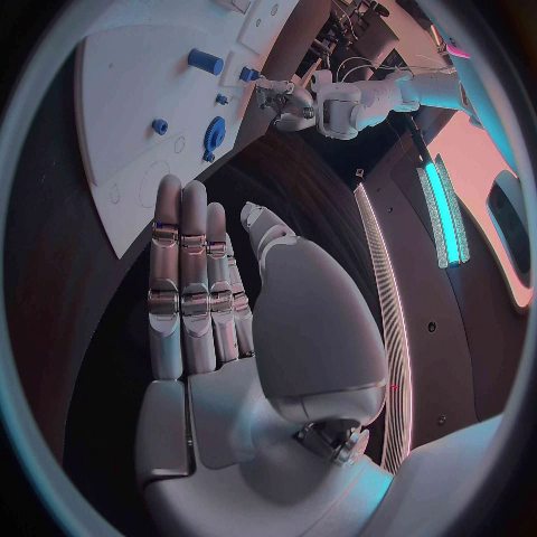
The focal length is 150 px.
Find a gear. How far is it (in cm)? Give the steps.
Position in the image: (214, 138)
Opposite edges: (202, 159), (223, 118)
Apparent span = √((223 - 202)² + (159 - 118)²) = 46 px
Real span ≈ 8.0 cm
Depth = focal length · real span / apparent span = 150 · 8.0 / 46 = 26.1 cm
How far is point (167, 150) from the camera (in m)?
0.161
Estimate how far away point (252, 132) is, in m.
0.512
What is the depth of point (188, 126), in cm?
17.2
